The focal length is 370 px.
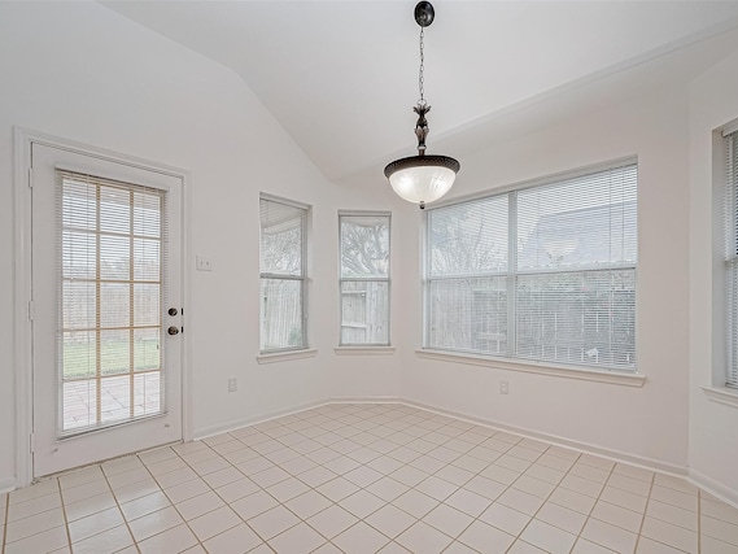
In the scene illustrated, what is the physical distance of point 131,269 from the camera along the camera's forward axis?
290 centimetres

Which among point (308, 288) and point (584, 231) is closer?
point (584, 231)

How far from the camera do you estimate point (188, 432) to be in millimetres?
3172

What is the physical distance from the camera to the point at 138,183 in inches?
116

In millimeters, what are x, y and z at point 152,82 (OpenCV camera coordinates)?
(-1708, -1540, 2993)

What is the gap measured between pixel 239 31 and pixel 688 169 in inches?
137

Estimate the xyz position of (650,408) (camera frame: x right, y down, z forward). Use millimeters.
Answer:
(2046, 951, 2602)

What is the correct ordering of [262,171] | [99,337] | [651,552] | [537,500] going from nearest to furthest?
[651,552] → [537,500] → [99,337] → [262,171]

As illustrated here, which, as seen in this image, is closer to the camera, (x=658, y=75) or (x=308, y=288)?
(x=658, y=75)

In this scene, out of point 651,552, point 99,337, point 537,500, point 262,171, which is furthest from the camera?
point 262,171

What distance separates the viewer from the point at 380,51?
2743mm

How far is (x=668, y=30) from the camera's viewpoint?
2.01m

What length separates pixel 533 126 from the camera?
122 inches

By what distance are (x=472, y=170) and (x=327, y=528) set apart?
3211mm

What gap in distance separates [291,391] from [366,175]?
2.51 meters

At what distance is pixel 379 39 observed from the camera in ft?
8.71

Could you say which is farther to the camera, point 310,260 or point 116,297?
point 310,260

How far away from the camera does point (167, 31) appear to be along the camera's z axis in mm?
3004

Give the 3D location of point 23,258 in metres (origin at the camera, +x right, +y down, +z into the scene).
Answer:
(-2.20, -0.12, 2.45)

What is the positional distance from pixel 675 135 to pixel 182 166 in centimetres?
380

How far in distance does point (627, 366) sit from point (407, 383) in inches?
86.1

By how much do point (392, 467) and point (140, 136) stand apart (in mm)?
3156

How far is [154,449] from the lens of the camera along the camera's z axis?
299cm
